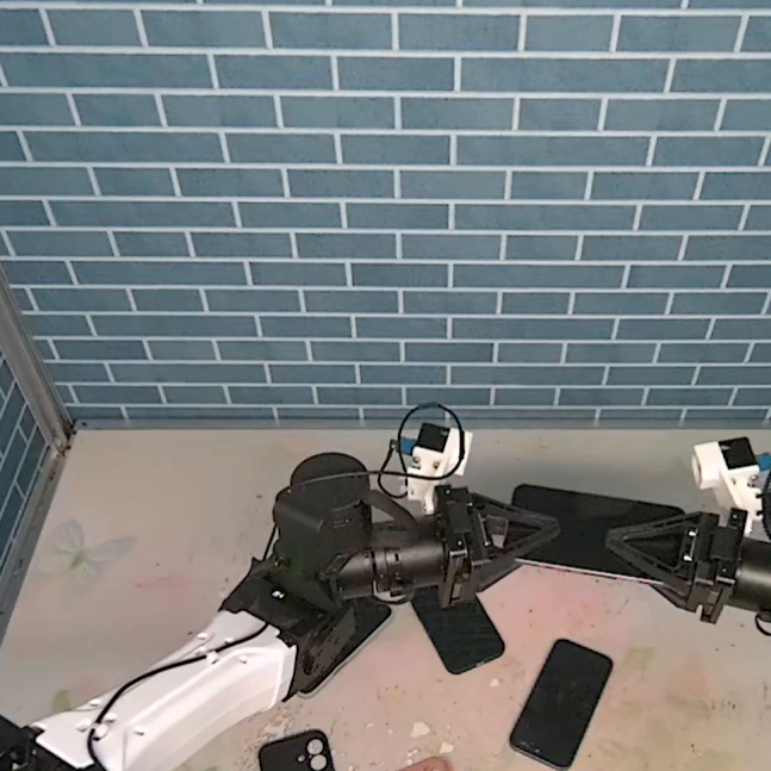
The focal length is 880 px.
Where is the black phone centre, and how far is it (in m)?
(552, 725), 0.946 m
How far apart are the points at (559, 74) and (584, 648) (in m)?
0.62
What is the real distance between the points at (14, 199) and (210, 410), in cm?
36.8
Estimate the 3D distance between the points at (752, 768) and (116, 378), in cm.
94.5
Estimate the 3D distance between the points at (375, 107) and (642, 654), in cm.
66.7
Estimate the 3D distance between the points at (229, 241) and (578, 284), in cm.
42.7
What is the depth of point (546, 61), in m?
0.88
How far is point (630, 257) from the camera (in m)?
1.06
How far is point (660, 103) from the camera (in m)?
0.92
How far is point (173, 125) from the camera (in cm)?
93.8
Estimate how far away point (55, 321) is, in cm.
113.4
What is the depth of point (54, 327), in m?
1.14
